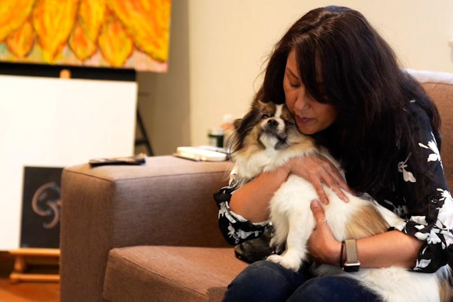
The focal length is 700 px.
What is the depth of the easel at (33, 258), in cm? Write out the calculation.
Edge pixels: (8, 252), (60, 252)
True span ≈ 23.5 cm
Span in pixels = 60 - 8 = 52 px
Depth = focal length × true span / span in pixels = 700 × 23.5 / 52 = 316.3 cm
